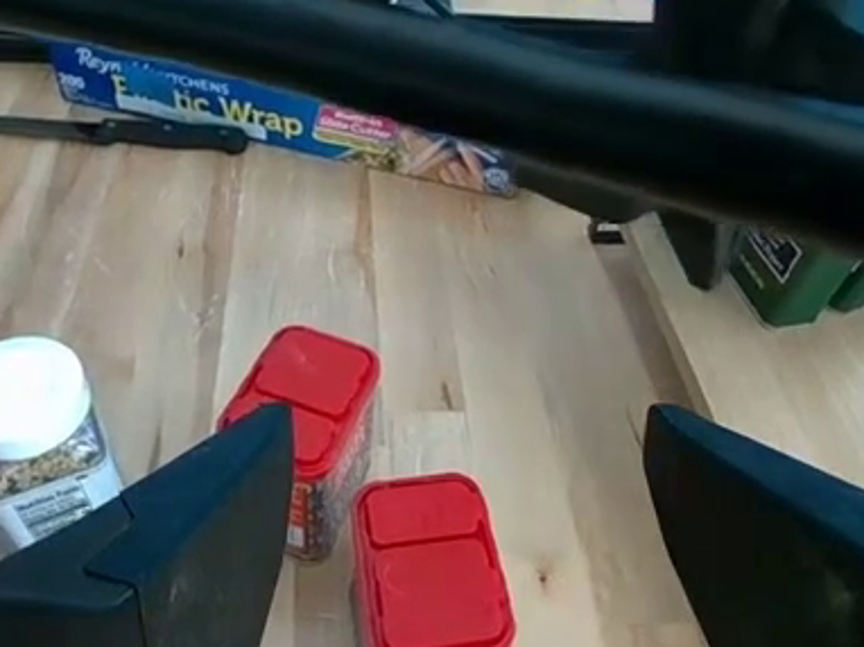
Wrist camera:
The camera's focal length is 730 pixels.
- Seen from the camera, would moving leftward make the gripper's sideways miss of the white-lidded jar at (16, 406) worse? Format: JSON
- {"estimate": "no"}
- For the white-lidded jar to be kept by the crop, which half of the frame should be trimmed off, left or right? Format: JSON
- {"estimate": "right"}
